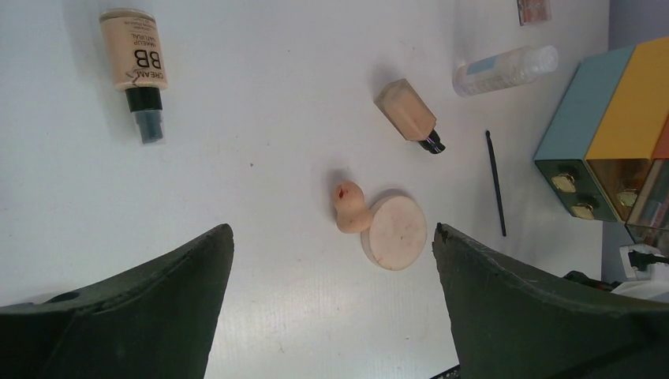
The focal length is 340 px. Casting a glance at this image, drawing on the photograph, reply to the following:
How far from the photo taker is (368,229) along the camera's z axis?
0.376 meters

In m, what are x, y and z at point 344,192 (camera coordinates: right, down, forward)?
(0.008, 0.002, 0.342)

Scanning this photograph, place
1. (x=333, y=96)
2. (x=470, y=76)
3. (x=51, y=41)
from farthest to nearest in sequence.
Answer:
1. (x=470, y=76)
2. (x=333, y=96)
3. (x=51, y=41)

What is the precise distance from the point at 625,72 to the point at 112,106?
67.0 cm

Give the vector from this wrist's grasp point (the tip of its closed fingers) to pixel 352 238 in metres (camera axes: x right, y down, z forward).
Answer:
(0.019, 0.036, 0.230)

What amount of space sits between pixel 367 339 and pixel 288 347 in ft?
0.328

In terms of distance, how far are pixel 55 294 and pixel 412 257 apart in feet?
1.116

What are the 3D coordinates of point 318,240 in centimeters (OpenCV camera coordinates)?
(-1.9, 5.2, 35.9)

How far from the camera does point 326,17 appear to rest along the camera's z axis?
34.8cm

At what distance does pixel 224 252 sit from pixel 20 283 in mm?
214

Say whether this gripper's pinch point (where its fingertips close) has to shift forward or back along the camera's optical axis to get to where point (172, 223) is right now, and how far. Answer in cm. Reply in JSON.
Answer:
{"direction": "forward", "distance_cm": 13.9}

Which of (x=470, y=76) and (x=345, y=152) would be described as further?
(x=470, y=76)

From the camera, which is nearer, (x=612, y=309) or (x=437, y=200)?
(x=612, y=309)

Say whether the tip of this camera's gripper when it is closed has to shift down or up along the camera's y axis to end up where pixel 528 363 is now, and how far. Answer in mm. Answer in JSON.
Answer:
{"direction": "down", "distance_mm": 21}

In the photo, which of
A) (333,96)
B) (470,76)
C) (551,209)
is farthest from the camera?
(551,209)

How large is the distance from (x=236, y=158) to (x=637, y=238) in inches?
18.07

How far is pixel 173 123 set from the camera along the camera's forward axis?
28.4 centimetres

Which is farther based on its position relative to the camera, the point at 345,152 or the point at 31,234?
the point at 345,152

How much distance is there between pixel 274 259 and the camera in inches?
13.23

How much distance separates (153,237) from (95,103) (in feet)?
0.370

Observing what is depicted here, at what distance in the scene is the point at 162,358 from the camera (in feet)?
0.291

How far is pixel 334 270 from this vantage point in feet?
1.216

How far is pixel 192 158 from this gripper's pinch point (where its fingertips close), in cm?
19.5

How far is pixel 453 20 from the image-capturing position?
436 mm

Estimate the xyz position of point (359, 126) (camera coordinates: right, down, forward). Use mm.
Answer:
(26, -71, 375)

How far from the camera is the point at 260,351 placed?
13.16 inches

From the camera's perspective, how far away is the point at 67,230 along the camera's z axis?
0.253 m
